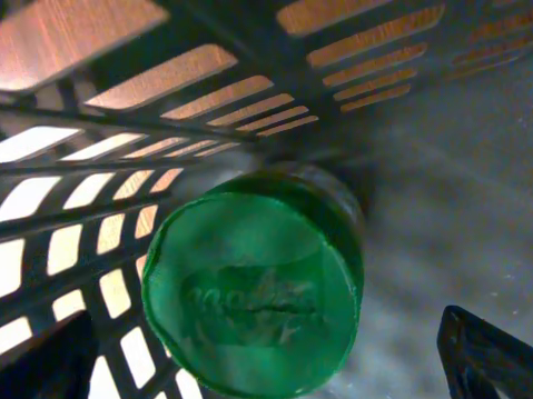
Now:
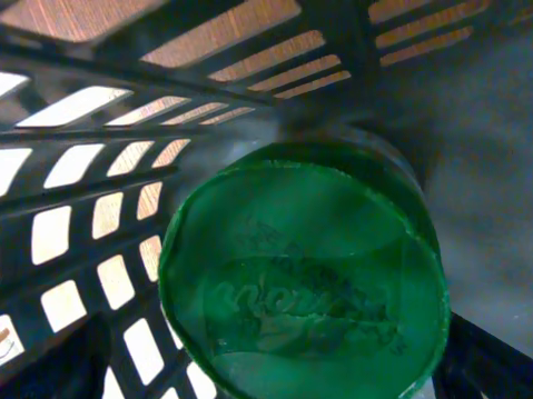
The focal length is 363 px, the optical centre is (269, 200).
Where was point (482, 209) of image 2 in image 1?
[432, 230]
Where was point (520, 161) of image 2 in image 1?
[460, 191]
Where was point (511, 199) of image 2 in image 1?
[455, 222]
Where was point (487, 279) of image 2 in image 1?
[439, 290]
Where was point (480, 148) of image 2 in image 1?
[428, 180]
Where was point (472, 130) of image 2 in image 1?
[422, 165]
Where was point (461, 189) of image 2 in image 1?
[414, 213]
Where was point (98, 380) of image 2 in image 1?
on the gripper
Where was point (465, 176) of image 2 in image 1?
[418, 202]
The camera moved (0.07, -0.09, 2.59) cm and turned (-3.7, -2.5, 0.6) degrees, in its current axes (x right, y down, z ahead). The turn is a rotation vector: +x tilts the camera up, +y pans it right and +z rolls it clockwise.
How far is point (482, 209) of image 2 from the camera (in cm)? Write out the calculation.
Match in image 1: (432, 230)
Lens distortion: small
Corrected for the turn = (432, 230) rotated by (3.7, 2.5, -0.6) degrees = (451, 205)
Disparity in x = 451 − 482 = -31 px
Pixels from centre = 451 − 269 = 182 px
Depth = (focal length × move right − pixels from centre × move ahead) / disparity = (363 × 0.07 − 182 × 2.59) / (-31) = (25.41 − 471.38) / (-31) = -445.97 / (-31) = 14.4 cm
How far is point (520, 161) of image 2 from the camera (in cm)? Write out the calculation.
Match in image 1: (460, 191)
Lens distortion: small
Corrected for the turn = (460, 191) rotated by (3.7, 2.5, -0.6) degrees = (481, 165)
Disparity in x = 481 − 520 = -39 px
Pixels from centre = 481 − 269 = 212 px
Depth = (focal length × move right − pixels from centre × move ahead) / disparity = (363 × 0.07 − 212 × 2.59) / (-39) = (25.41 − 549.08) / (-39) = -523.67 / (-39) = 13.4 cm
